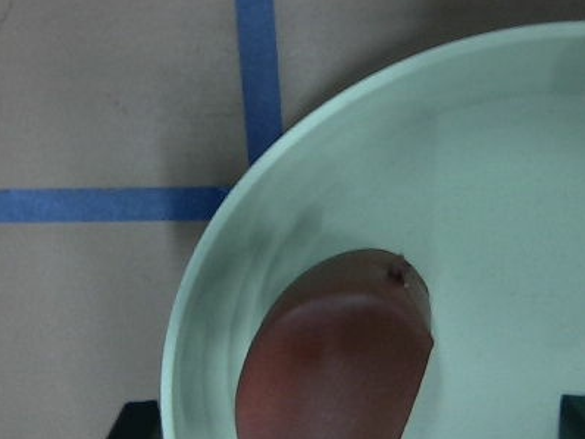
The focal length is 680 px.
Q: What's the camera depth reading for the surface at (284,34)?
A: 17.2 cm.
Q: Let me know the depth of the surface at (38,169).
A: Estimated at 19.0 cm.
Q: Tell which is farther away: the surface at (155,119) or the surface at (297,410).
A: The surface at (155,119) is deeper.
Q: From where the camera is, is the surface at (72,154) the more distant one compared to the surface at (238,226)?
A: yes
